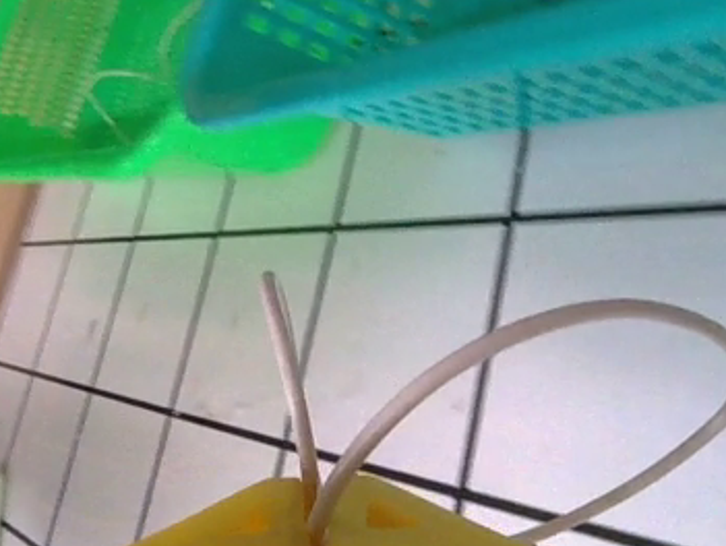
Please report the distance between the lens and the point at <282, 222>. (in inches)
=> 16.2 in
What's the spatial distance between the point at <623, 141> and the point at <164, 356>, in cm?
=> 28.1 cm
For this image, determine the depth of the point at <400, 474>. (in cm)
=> 31.0 cm
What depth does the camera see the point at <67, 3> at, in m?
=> 0.616 m
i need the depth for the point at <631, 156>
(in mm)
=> 279 mm
